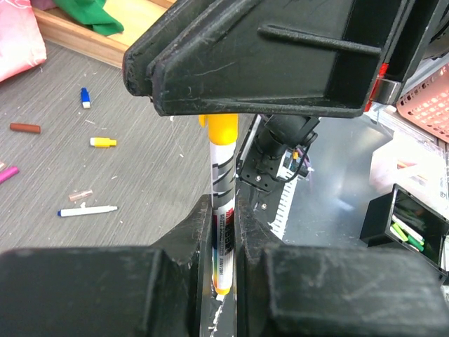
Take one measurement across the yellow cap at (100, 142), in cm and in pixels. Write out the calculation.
Actual span ≈ 4.2 cm
Endpoints: (90, 142), (116, 142)
Span in the image = 116 - 90 = 26 px
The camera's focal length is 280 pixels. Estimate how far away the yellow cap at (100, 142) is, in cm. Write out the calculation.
Depth = focal length · actual span / span in the image = 280 · 4.2 / 26 = 45.2 cm
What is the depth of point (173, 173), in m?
0.50
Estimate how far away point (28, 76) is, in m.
0.48
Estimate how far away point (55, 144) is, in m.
0.45
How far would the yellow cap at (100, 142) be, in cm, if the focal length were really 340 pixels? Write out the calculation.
Depth = focal length · actual span / span in the image = 340 · 4.2 / 26 = 54.9 cm
